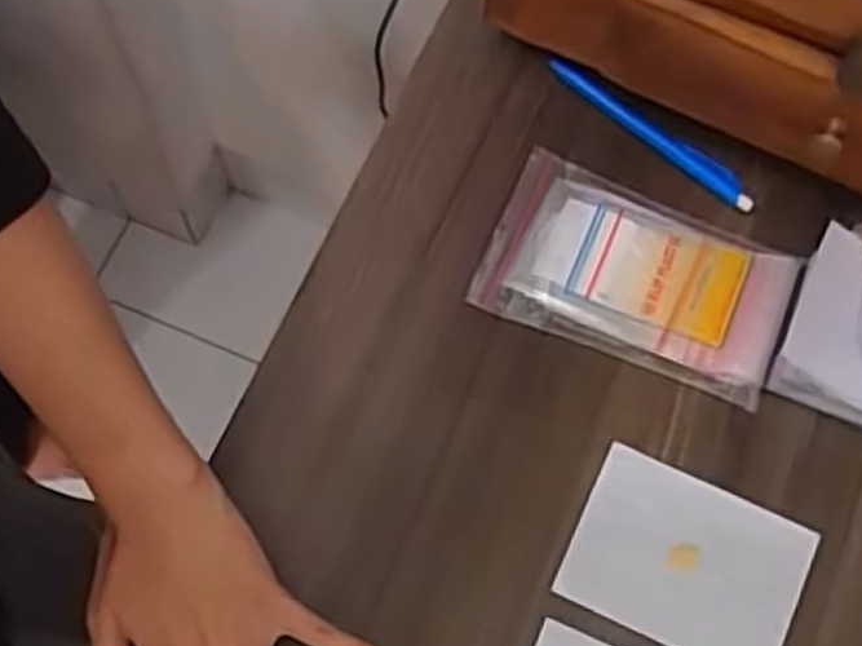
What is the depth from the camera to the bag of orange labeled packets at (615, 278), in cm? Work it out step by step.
Edge pixels: (498, 223), (777, 344)
Physical size across the line of sight ≈ 16.1 cm
Size in pixels = √((777 − 498)² + (344 − 223)²) = 304 px
Focal length ≈ 1030 px
Depth = focal length × physical size / size in pixels = 1030 × 16.1 / 304 = 54.5 cm
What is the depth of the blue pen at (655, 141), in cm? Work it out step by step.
Edge pixels: (550, 58), (754, 209)
Physical size across the line of sight ≈ 14.2 cm
Size in pixels = √((754 − 550)² + (209 − 58)²) = 254 px
Depth = focal length × physical size / size in pixels = 1030 × 14.2 / 254 = 57.6 cm
